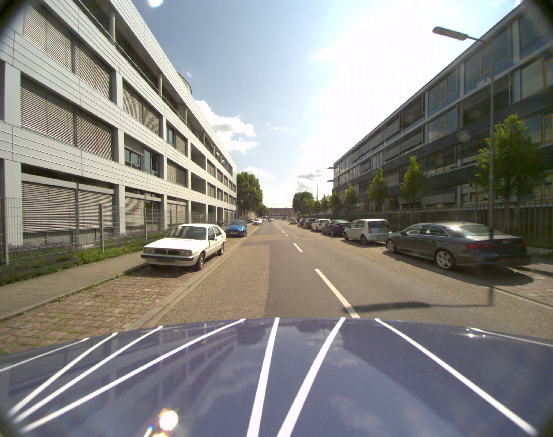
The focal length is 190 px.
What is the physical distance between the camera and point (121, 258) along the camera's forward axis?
24.3 ft

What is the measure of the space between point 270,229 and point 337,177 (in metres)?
33.0

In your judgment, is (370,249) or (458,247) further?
(370,249)

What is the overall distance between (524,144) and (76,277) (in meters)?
17.2

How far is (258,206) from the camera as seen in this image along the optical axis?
180 feet

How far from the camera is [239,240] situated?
14799 mm

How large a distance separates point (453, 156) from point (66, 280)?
27.4 m

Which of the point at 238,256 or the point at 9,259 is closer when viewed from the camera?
the point at 9,259

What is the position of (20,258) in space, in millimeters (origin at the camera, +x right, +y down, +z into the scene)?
(-5995, 867, 4521)

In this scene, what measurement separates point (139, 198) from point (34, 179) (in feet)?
19.3

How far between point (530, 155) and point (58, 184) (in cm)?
1997

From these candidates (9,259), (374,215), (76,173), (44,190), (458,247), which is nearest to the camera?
(9,259)

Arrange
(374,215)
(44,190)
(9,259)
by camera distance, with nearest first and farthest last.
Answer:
(9,259) < (44,190) < (374,215)

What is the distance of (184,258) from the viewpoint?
6611 millimetres

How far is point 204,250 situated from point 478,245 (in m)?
7.77

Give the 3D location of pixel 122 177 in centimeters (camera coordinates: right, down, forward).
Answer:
(-913, -254, 1141)

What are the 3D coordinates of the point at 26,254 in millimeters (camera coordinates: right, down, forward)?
(-6301, 844, 4866)

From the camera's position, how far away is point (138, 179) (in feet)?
42.2

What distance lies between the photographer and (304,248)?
970 cm

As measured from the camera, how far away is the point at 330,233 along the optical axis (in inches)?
743

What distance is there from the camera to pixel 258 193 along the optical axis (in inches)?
2163

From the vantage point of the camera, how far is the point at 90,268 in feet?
20.1
